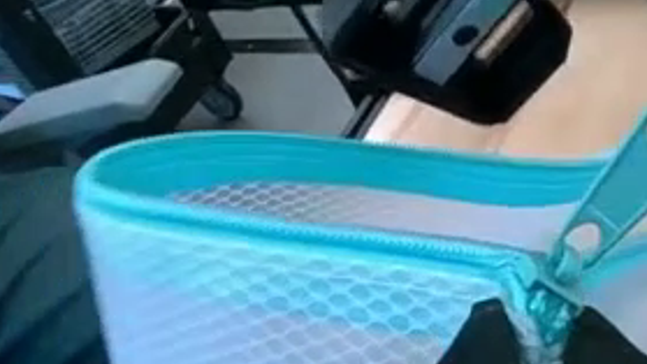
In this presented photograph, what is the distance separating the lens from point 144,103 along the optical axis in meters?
0.790

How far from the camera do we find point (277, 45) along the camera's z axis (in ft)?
6.509

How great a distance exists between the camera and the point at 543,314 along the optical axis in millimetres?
94

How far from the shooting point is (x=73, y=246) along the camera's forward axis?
0.674 meters

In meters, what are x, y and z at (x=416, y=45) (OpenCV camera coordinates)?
(0.024, -0.034, 0.189)

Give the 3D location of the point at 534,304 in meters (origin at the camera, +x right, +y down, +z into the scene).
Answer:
(0.028, 0.016, 0.096)

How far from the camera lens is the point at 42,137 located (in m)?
0.879

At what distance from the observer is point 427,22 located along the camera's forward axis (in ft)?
0.614

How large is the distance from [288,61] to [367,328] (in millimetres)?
1818

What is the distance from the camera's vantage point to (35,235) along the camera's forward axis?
0.701 meters

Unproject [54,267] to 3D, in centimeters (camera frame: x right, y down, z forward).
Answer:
(-21.6, 7.2, 67.0)

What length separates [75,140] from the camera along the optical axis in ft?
2.838

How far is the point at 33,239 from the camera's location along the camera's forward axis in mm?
698

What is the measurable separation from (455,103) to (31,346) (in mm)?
543
